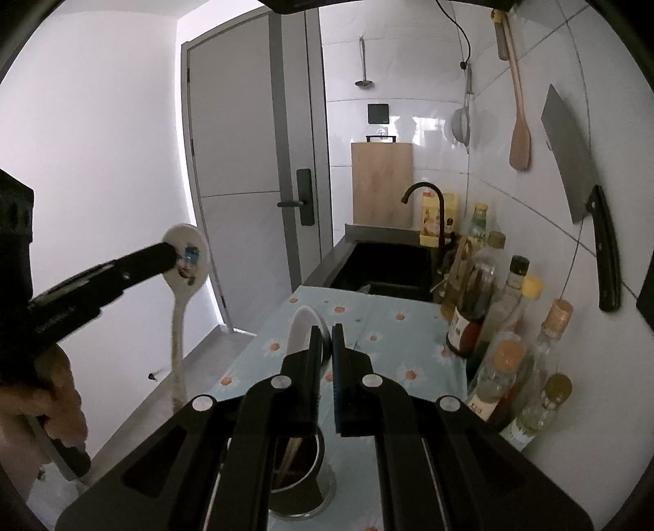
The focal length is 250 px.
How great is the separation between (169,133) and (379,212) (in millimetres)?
1333

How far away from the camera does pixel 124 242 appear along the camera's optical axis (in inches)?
41.49

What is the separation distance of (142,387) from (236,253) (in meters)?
1.110

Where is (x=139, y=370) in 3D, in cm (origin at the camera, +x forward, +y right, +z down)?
(117.0, -116.4, 62.8)

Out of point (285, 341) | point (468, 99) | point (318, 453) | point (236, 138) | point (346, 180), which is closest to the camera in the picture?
point (318, 453)

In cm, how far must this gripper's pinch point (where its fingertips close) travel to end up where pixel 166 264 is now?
11.2

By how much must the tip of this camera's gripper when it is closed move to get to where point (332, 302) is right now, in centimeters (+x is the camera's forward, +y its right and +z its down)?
(53.7, 2.0, 4.8)

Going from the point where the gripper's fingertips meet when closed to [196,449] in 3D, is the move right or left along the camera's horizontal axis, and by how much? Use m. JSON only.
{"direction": "left", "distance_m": 0.034}

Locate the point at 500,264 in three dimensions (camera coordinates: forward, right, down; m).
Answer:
(0.359, 0.307, -0.012)

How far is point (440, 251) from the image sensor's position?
0.880 meters

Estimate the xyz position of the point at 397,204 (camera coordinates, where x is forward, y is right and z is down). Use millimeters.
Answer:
(998, 309, -281)

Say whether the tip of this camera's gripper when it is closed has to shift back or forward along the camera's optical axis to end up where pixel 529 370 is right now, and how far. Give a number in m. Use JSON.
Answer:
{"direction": "forward", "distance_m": 0.077}

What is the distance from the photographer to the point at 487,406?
0.749 ft

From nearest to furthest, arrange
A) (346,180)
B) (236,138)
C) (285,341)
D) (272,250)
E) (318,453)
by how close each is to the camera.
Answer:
(318,453), (285,341), (346,180), (236,138), (272,250)

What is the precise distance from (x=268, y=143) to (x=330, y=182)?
14.95 inches

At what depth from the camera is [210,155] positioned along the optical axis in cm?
123.3

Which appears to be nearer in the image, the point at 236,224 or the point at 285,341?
the point at 285,341

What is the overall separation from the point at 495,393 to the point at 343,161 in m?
1.010

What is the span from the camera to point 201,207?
1.421 m

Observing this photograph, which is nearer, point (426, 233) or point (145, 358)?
point (426, 233)

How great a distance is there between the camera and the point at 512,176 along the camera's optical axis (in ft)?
1.294

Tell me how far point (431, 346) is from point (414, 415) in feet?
1.603

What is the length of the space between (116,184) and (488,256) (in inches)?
61.67

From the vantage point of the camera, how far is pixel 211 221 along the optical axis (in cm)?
144.9

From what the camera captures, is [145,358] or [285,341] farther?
[145,358]

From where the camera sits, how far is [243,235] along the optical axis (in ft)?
4.640

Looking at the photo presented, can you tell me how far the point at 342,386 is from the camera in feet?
0.257
